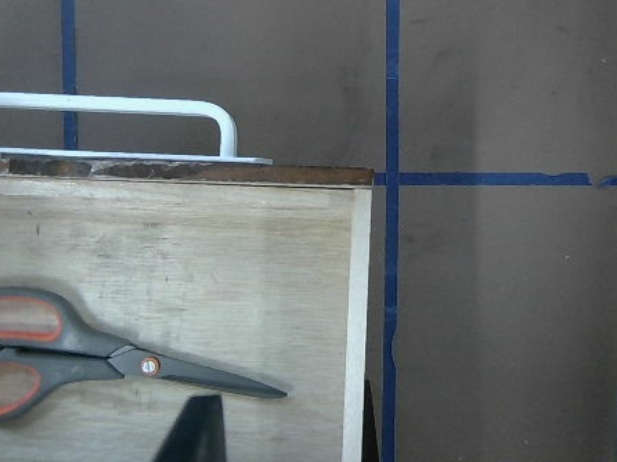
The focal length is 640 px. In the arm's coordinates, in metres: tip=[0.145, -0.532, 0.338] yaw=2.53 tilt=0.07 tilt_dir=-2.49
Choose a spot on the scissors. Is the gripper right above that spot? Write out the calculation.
Scissors: at (75, 347)
Going straight down, the gripper lands at: (374, 231)
Gap right in the picture ≈ -0.178 m
Gap up in the picture ≈ -0.048 m
Picture right, in the arm's axes = (cos(yaw), sin(yaw)) = (cos(2.53), sin(2.53)) = (-0.819, 0.574)
Picture up, in the arm's axes = (-sin(yaw), cos(yaw)) = (-0.574, -0.819)
Move = gap right × picture right + gap up × picture up = -0.178 × (-0.819, 0.574) + (-0.048) × (-0.574, -0.819) = (0.173, -0.063) m
Goal = tip + move = (0.145, -0.532) + (0.173, -0.063) = (0.318, -0.595) m
Length of the move = √(0.173² + (-0.063)²) = 0.184 m
Lined up (within 0.02 m)? 0.184 ≥ 0.02, so no
